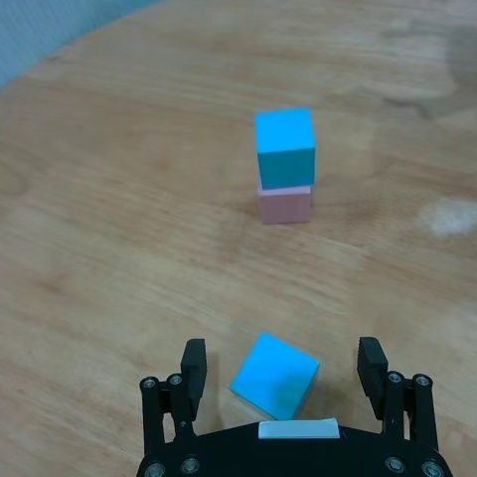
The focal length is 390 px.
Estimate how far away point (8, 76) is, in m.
0.355
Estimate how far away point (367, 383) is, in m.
0.153
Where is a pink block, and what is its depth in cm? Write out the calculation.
Position in the image: (283, 206)
Edge pixels: (260, 204), (311, 204)
Apparent size = 311 - 260 = 51 px
Real size ~ 3.0 cm
Depth = focal length * real size / apparent size = 390 * 3.0 / 51 = 22.9 cm
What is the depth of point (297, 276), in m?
0.227
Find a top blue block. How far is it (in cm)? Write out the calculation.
Position in the image: (280, 129)
Edge pixels: (256, 133), (313, 128)
Apparent size = sqrt((313 - 256)**2 + (133 - 128)**2) = 57 px
Real size ~ 3.0 cm
Depth = focal length * real size / apparent size = 390 * 3.0 / 57 = 20.5 cm
